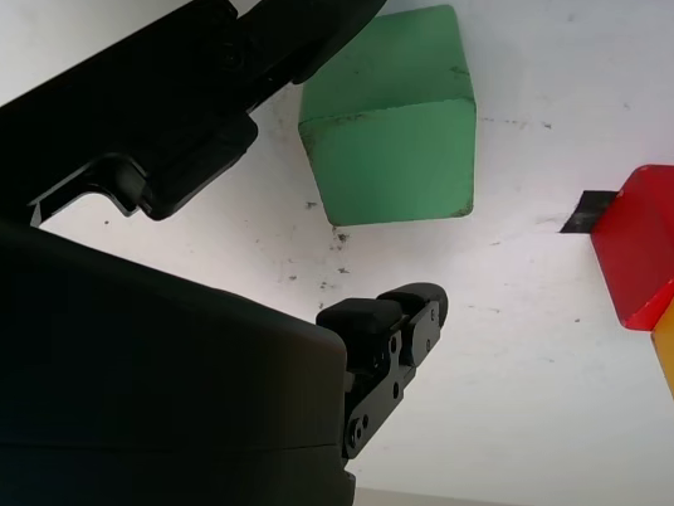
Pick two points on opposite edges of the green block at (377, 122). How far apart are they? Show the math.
Actual span ≈ 4.6 cm
Edge pixels: (300, 136), (475, 106)
Span in pixels = √((475 - 300)² + (136 - 106)²) = 178 px
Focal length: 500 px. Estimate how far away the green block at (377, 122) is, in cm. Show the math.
Depth = focal length × actual span / span in pixels = 500 × 4.6 / 178 = 12.9 cm
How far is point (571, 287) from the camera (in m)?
0.26
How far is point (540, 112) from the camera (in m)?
0.18
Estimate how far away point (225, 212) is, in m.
0.24
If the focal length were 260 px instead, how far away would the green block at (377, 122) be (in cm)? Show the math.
Depth = focal length × actual span / span in pixels = 260 × 4.6 / 178 = 6.7 cm
